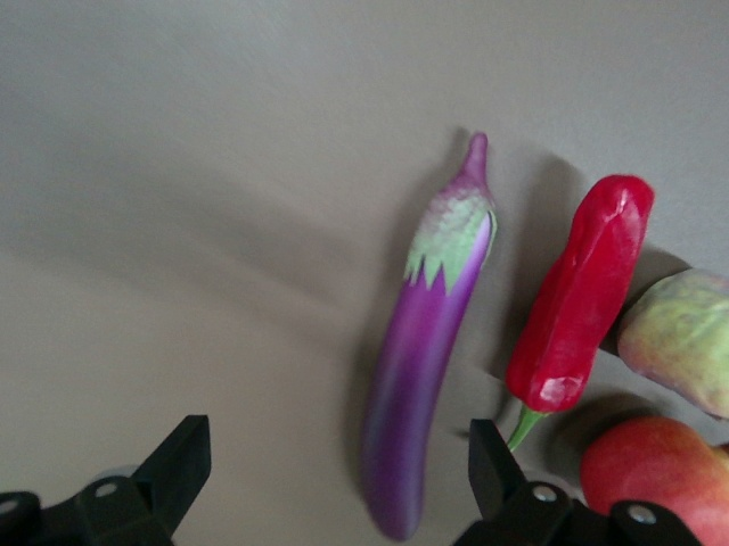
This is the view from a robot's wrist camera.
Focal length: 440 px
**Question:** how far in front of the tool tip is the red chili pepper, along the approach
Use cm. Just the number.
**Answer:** 6

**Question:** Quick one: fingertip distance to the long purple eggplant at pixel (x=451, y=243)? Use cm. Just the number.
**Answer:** 10

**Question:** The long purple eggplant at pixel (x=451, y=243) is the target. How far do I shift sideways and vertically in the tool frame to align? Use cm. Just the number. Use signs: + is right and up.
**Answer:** (5, 7)

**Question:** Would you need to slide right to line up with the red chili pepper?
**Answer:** Yes

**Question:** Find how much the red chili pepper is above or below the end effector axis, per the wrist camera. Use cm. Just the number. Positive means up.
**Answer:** 5

